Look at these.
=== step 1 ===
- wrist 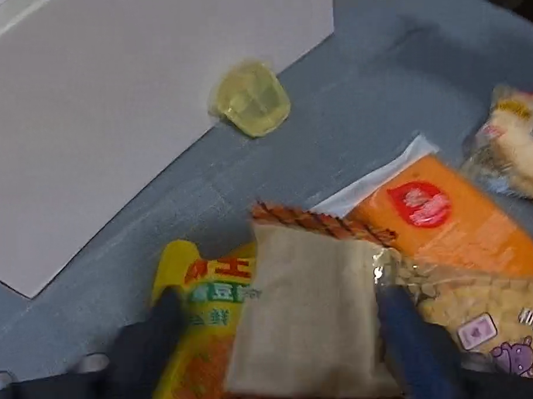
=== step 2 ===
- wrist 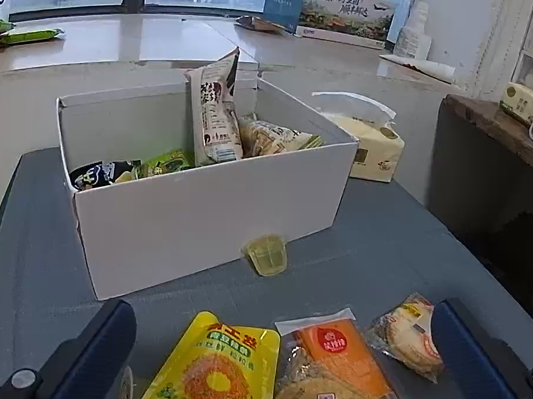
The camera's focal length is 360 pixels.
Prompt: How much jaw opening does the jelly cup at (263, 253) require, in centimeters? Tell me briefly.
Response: About 4.2cm.

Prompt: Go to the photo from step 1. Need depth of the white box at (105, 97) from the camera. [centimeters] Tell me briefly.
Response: Approximately 14.7cm.

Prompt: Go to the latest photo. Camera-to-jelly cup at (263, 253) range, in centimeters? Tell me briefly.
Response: It's about 35.3cm away.

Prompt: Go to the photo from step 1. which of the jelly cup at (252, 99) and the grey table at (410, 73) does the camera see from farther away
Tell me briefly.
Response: Farther: the grey table

